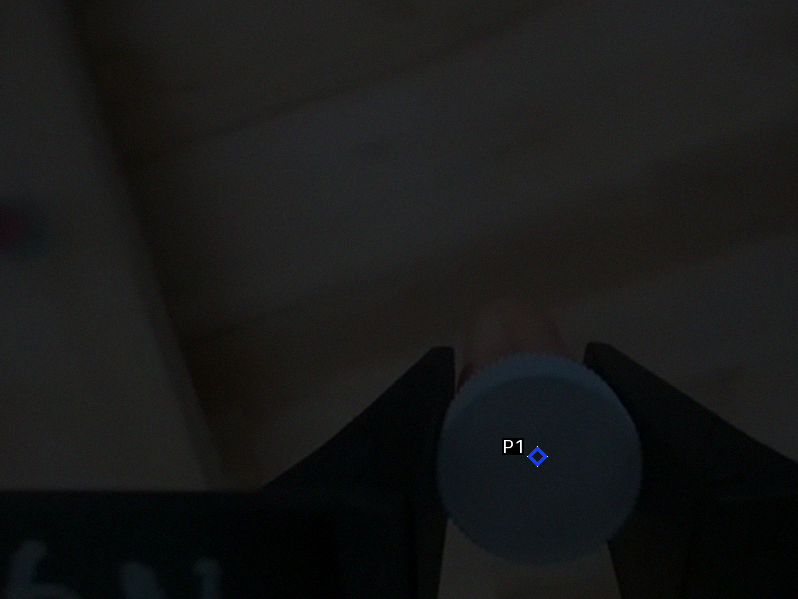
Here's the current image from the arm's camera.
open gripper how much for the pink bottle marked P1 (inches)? 1.0 inches
